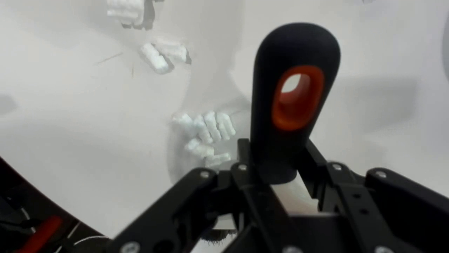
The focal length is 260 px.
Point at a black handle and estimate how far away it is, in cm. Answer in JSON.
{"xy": [300, 48], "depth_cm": 10.0}
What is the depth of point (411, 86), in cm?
27.0
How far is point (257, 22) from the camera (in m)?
0.240
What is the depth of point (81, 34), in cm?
24.1
